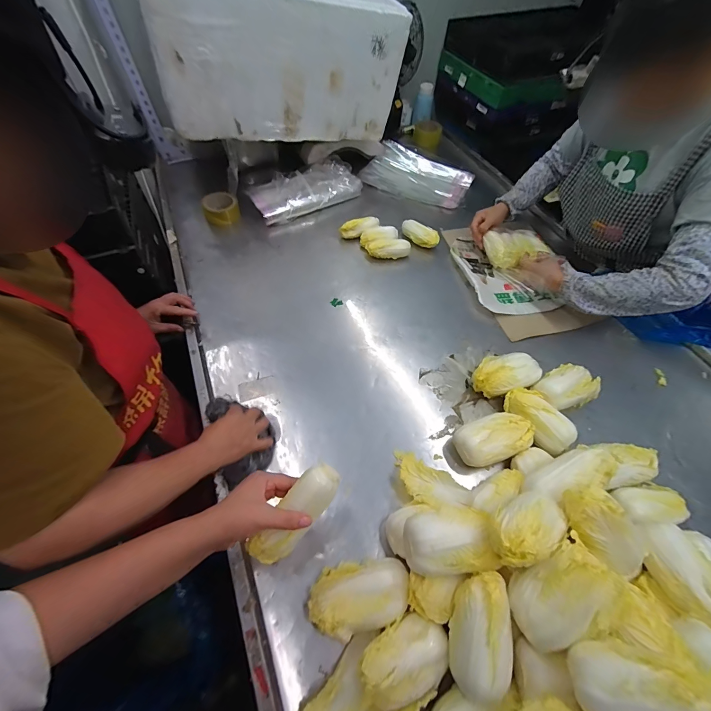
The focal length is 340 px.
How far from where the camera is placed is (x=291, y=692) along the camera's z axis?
45.4 centimetres

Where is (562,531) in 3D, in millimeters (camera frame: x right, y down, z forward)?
(278, 237, 454)

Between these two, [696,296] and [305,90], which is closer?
[696,296]

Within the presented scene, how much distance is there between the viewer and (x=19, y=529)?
0.301 m

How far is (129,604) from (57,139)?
0.601 meters

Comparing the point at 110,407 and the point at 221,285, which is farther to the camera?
the point at 221,285

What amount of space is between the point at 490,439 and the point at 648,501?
27.0 cm

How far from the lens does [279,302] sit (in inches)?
34.08

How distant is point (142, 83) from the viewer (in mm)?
1004

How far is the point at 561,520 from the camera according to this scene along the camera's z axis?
0.466 meters

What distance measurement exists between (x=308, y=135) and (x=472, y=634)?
1.141m

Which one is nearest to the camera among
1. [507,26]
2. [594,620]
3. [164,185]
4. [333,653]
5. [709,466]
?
[594,620]

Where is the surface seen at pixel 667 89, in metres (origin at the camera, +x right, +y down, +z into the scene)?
(0.579, -0.494, 0.628)

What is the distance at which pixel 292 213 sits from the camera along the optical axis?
40.00 inches

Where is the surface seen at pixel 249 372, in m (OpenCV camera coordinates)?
(-0.228, 0.037, 0.725)

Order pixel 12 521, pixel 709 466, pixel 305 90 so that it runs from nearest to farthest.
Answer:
pixel 12 521, pixel 709 466, pixel 305 90

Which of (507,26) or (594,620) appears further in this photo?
(507,26)

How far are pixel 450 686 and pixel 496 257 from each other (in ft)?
2.860

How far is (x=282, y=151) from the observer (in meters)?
1.133

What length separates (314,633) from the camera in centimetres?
49.1

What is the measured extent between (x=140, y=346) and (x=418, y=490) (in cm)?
50.6

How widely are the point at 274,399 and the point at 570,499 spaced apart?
1.728 ft

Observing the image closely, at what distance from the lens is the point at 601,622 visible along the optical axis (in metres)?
0.379
